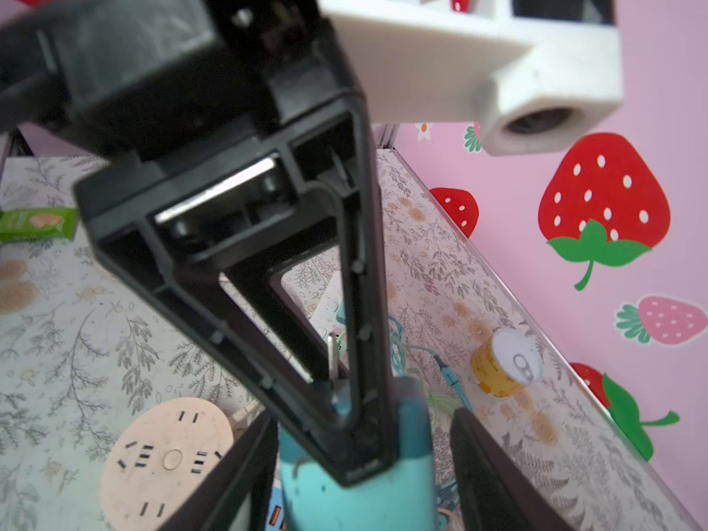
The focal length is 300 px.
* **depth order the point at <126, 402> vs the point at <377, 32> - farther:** point at <126, 402>
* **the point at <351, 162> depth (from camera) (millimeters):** 64
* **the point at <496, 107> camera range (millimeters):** 85
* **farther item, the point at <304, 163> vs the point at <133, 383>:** point at <133, 383>
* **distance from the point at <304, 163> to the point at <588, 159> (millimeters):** 545
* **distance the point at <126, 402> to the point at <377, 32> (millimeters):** 387
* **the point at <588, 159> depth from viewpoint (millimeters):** 441
